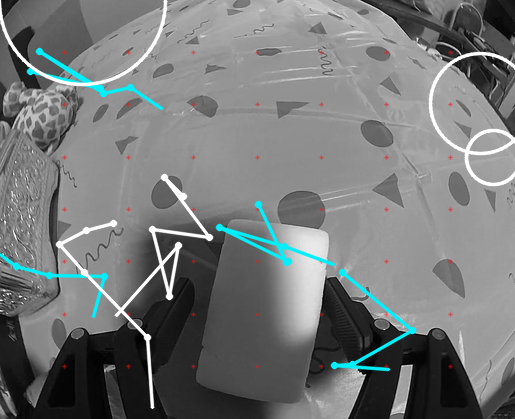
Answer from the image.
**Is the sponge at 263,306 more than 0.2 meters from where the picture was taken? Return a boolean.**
false

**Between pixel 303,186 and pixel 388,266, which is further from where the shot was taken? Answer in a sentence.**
Pixel 303,186 is deeper.

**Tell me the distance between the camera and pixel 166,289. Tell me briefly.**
Close to 0.12 meters.

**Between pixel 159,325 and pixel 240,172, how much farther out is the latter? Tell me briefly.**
Estimated 0.08 meters.

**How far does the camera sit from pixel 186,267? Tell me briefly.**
0.13 meters from the camera.

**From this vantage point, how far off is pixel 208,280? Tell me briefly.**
Roughly 0.12 meters.

